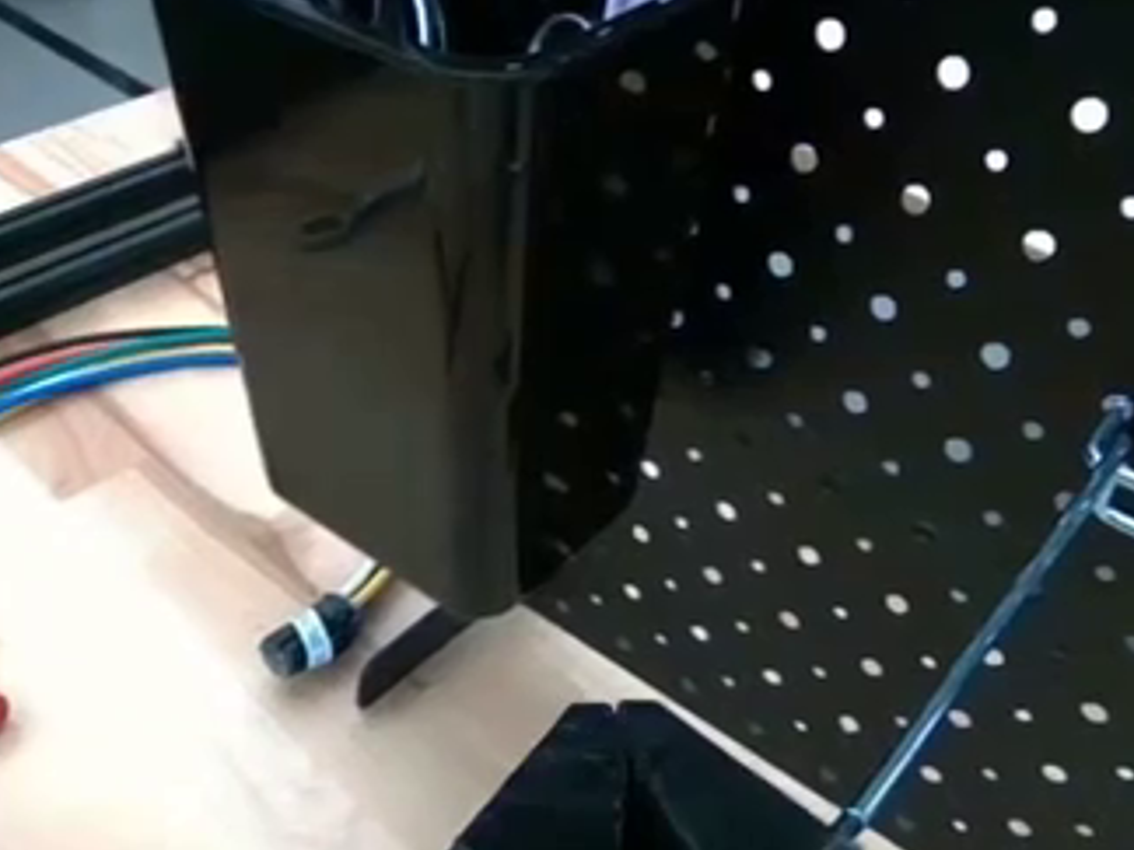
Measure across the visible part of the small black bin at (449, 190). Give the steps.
Real size ≈ 12.9 cm
Edge pixels: (428, 591), (456, 0)
Size in the image = √((456 − 428)² + (591 − 0)²) = 592 px
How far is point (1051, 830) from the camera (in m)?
0.29
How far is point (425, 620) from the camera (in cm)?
40.1
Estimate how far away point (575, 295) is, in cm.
20.8
